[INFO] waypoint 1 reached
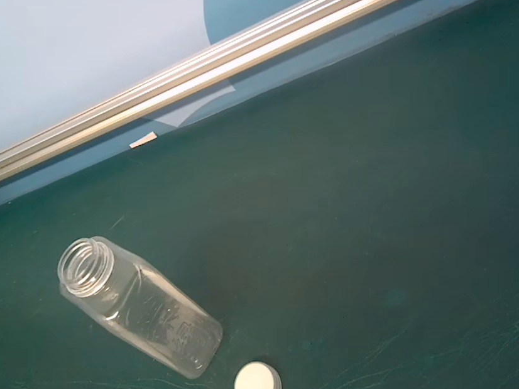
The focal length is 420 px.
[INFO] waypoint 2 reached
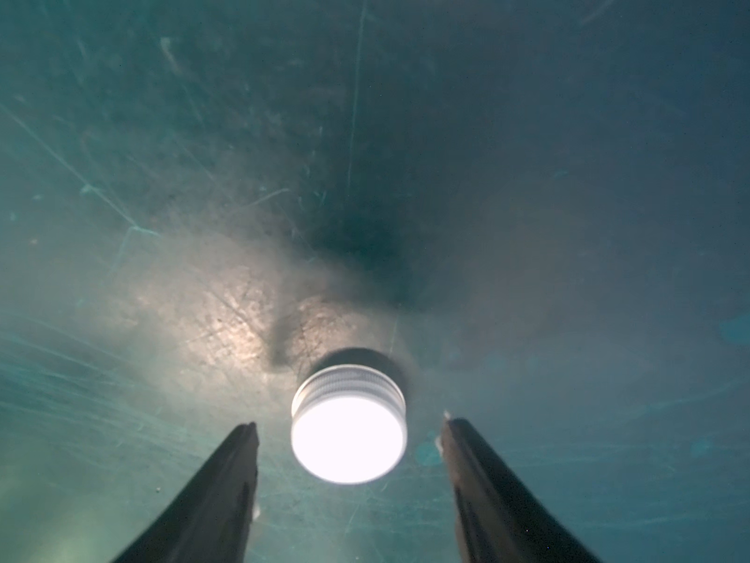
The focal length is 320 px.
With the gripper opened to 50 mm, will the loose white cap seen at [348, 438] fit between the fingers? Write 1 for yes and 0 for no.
1

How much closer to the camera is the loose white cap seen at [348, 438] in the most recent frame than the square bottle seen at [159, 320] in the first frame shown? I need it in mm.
234

